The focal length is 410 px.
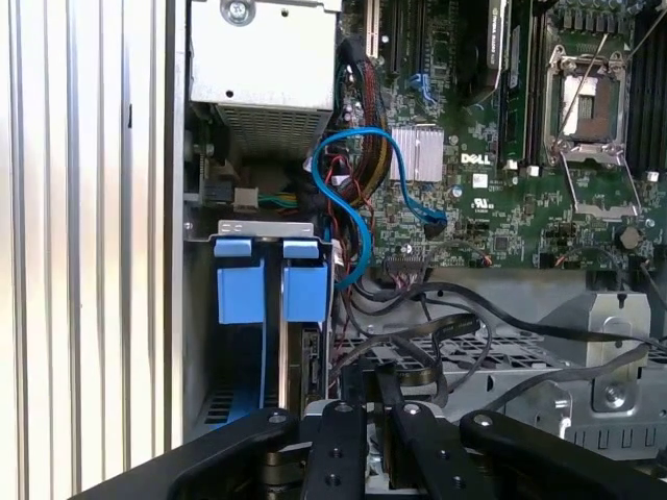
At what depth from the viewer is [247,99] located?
0.18 metres

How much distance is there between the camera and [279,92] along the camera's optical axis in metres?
0.18

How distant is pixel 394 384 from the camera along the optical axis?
134 millimetres

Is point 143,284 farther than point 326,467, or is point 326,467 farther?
point 143,284

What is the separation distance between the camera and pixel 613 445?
0.955ft

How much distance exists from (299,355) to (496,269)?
237 millimetres

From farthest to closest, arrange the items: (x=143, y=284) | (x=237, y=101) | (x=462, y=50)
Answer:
(x=143, y=284), (x=462, y=50), (x=237, y=101)

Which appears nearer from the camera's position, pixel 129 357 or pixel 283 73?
pixel 283 73

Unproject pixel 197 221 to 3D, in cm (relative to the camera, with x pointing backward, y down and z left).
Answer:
(-19.6, -1.6, 6.4)

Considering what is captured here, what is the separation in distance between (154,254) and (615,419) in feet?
1.21

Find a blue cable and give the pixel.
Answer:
(315, 164)

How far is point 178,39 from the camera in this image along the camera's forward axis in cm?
17.0

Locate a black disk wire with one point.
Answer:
(419, 377)

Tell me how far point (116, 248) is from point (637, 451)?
42.1 cm

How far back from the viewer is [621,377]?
0.950 ft

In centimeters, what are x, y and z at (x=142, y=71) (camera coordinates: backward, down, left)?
(-32.5, -14.6, 15.1)

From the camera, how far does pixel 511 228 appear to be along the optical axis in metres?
0.36

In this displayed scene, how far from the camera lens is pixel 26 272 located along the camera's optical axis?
0.32 metres

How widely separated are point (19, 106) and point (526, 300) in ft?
1.48
